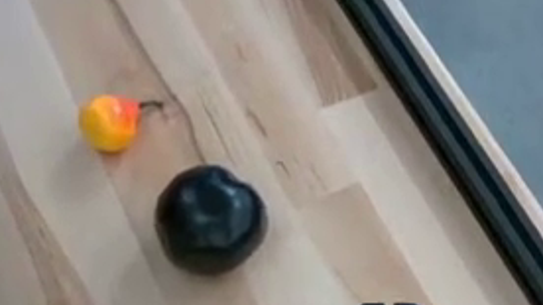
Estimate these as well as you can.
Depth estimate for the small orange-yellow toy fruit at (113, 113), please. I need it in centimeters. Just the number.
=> 35.5
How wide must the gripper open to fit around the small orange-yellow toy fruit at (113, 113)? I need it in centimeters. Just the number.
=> 3.2
